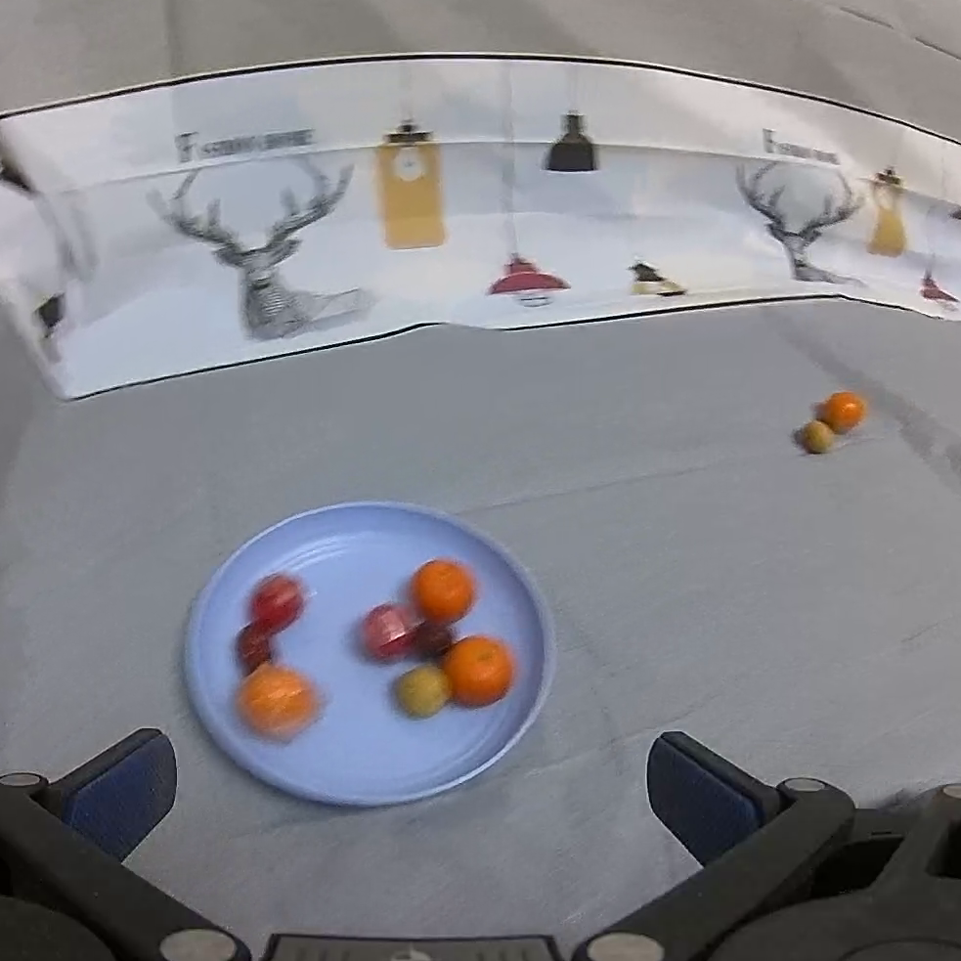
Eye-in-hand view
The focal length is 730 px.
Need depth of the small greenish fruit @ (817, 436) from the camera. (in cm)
53.8 centimeters.
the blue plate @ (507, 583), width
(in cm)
20.1 centimeters.
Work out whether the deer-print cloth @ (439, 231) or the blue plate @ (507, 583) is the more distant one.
The deer-print cloth.
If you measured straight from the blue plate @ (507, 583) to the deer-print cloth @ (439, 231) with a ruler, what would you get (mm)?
420 millimeters.
